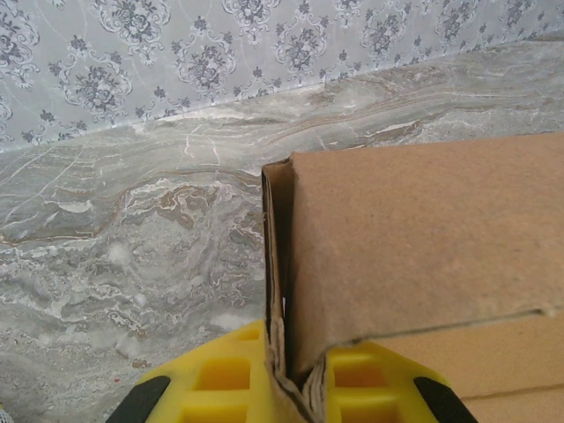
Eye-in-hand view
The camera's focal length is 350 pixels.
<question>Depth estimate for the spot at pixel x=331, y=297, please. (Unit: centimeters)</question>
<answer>approximately 6.5 cm</answer>
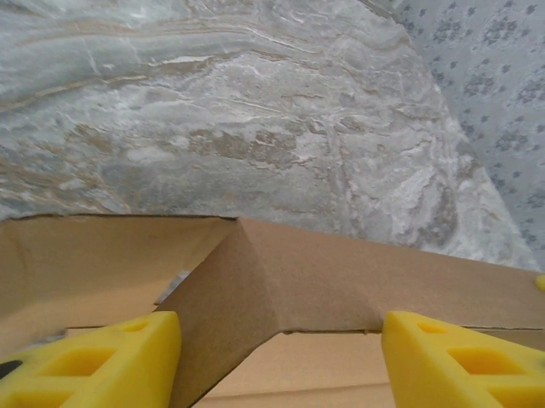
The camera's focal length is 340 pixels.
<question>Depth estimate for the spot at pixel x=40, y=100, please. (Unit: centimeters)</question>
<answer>approximately 25.2 cm</answer>
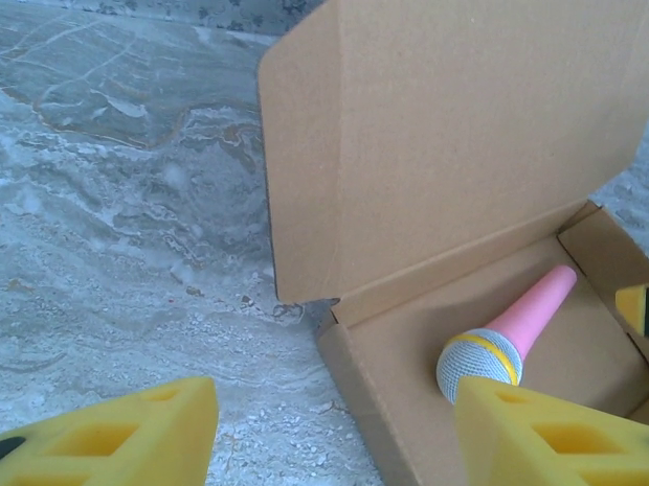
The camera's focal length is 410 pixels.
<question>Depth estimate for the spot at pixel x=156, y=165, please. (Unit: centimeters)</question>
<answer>approximately 30.1 cm</answer>
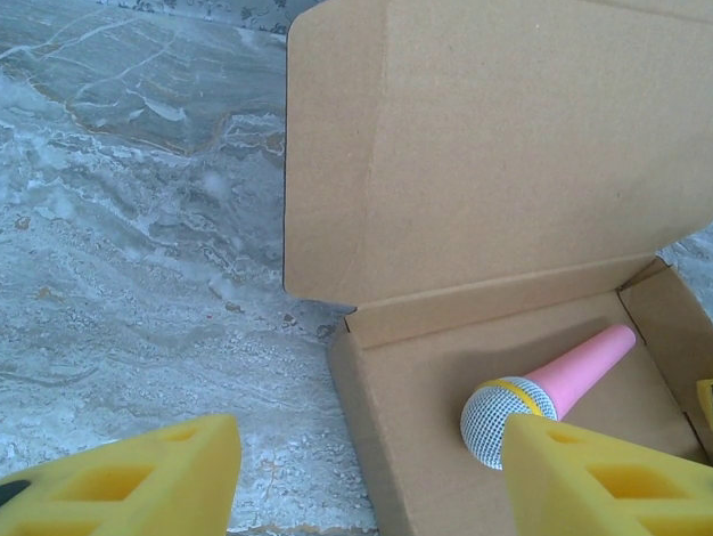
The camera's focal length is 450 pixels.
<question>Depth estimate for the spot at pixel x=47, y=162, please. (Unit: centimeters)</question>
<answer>approximately 27.6 cm</answer>
